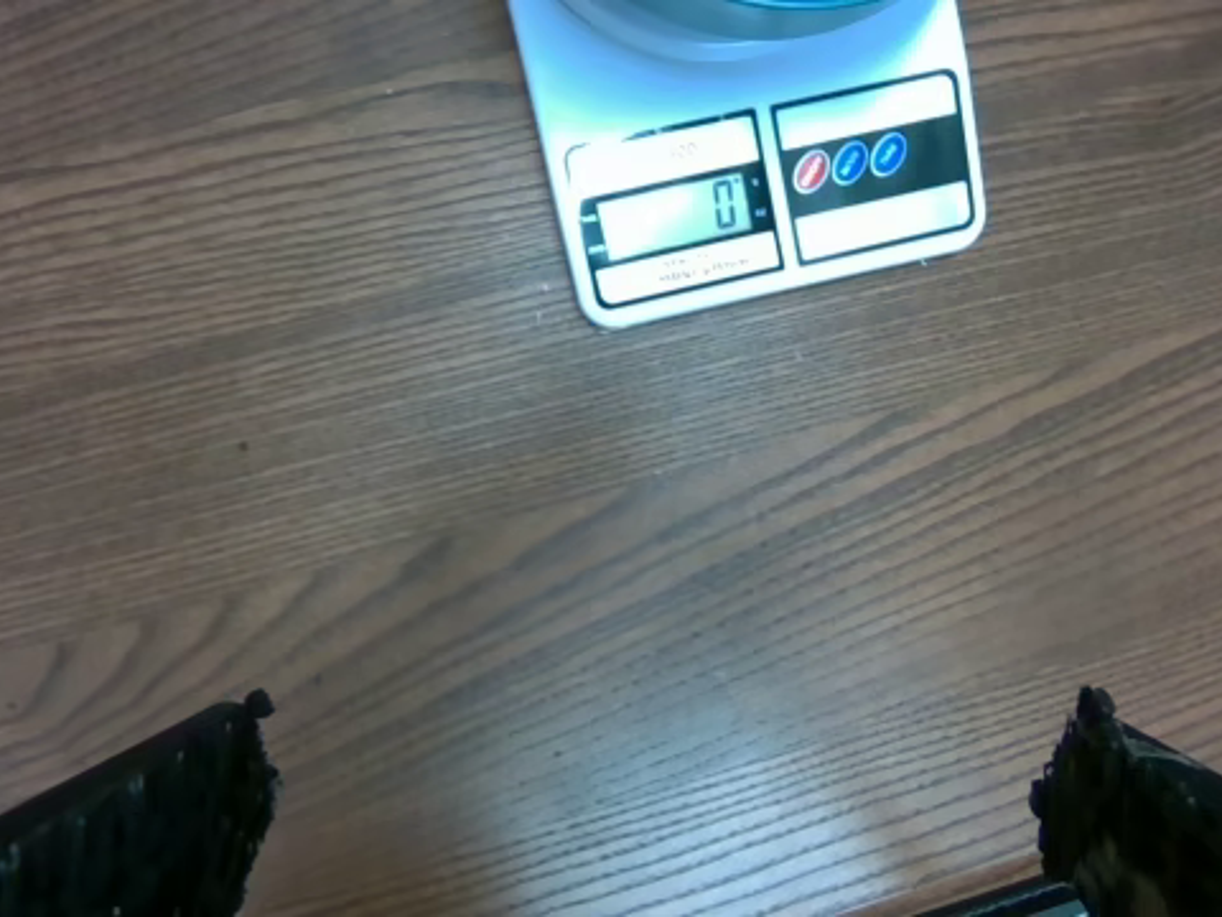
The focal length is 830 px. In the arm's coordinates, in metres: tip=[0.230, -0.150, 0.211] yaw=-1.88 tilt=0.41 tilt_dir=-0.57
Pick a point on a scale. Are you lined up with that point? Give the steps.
Scale: pixel (765, 169)
Where the gripper would land: (608, 512)
Offset right in the picture: about 0.054 m
Offset up in the picture: about 0.124 m
Picture right, in the arm's axes = (cos(yaw), sin(yaw)) = (cos(-1.88), sin(-1.88)) = (-0.304, -0.953)
Picture up, in the arm's axes = (-sin(yaw), cos(yaw)) = (0.953, -0.304)
Move = offset right * picture right + offset up * picture up = 0.054 * (-0.304, -0.953) + 0.124 * (0.953, -0.304) = (0.102, -0.089) m
Target = tip + move = (0.230, -0.150) + (0.102, -0.089) = (0.332, -0.239) m
Length of the move = sqrt(0.102^2 + (-0.089)^2) = 0.135 m
Lined up (within 0.02 m)? 0.135 >= 0.02, so no
